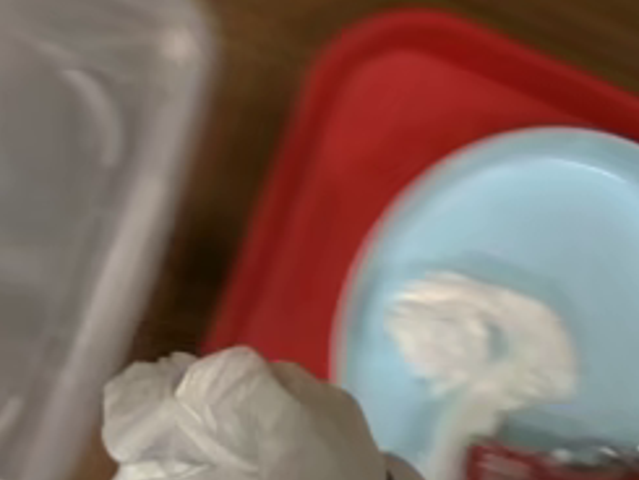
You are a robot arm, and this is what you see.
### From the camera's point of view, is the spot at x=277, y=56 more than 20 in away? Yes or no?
no

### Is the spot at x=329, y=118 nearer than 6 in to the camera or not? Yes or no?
no

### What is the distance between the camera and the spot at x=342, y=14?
Measured from the camera, the spot at x=342, y=14 is 13.2 in away.

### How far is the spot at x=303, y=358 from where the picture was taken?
The scene depth at the spot at x=303, y=358 is 13.1 in.

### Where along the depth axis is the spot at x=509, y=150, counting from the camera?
In camera coordinates, the spot at x=509, y=150 has a depth of 13.1 in.

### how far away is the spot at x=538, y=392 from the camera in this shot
From the look of it, the spot at x=538, y=392 is 13.5 in from the camera.

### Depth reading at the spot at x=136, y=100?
The distance from the camera to the spot at x=136, y=100 is 12.4 in.

